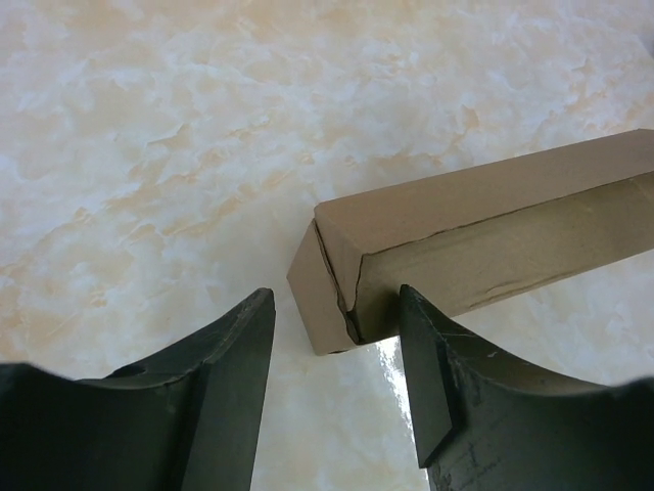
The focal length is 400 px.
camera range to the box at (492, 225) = 6 inches.
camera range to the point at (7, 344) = 8 inches.
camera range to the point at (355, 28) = 12 inches.
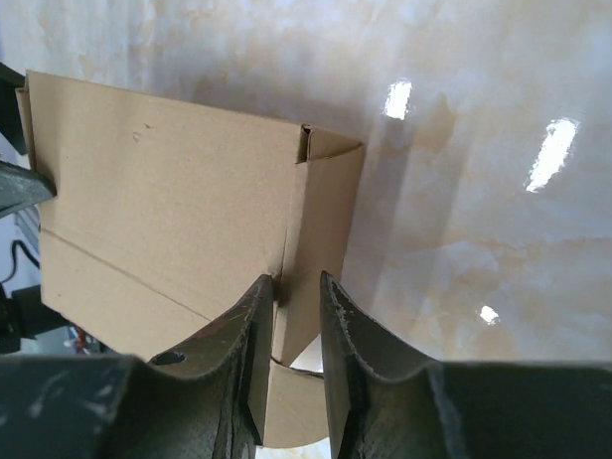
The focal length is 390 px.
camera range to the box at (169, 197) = 7 inches.
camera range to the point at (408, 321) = 7 inches.
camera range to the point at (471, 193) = 6 inches.
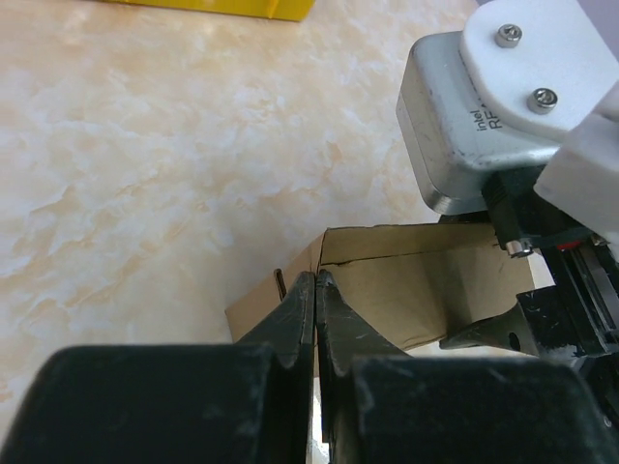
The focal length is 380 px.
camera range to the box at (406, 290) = 8 inches.
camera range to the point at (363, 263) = 7 inches.
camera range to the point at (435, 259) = 8 inches.
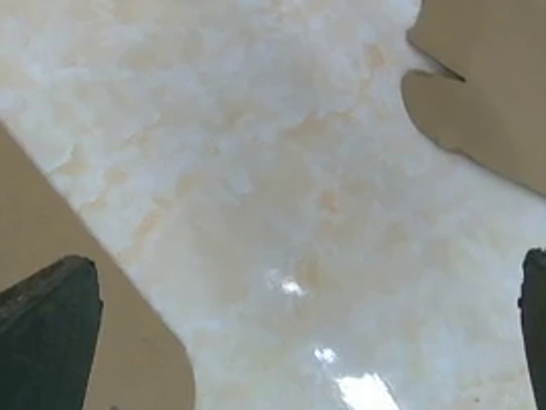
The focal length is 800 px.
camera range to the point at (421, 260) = 20 inches.
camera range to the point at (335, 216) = 20 inches.
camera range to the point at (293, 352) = 18 inches.
